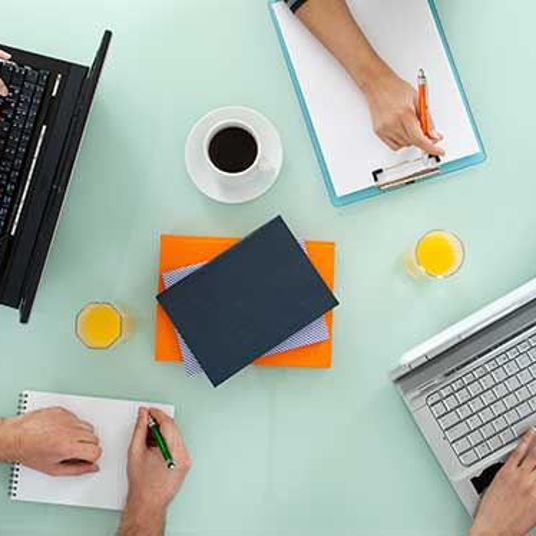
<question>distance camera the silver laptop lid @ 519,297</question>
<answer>Roughly 1.55 m.</answer>
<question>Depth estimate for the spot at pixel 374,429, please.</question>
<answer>It's roughly 1.63 m from the lens.</answer>
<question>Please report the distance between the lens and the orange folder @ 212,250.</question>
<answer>1.63 m or so.</answer>
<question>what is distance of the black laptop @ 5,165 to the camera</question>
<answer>Depth: 1.58 m.</answer>
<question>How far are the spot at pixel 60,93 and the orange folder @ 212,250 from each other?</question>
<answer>The distance is about 0.29 m.</answer>
